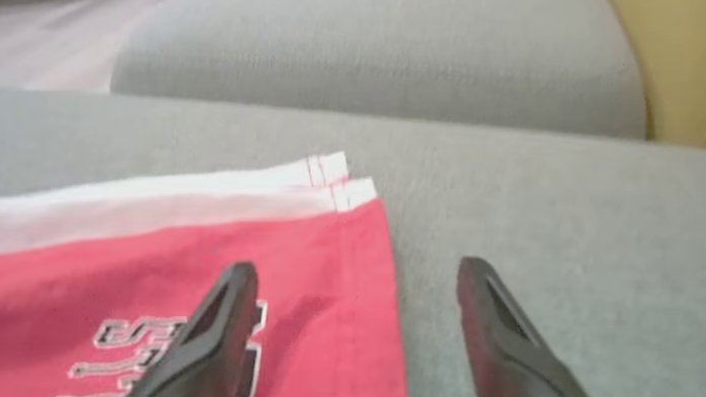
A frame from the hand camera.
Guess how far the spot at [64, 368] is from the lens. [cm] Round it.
~14 cm

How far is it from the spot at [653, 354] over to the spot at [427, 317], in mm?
~71 mm

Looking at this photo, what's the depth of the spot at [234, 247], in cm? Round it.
~18 cm

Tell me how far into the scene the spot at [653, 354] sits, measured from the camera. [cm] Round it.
~15 cm

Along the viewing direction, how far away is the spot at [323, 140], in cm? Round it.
~28 cm

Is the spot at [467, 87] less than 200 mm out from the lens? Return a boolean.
false

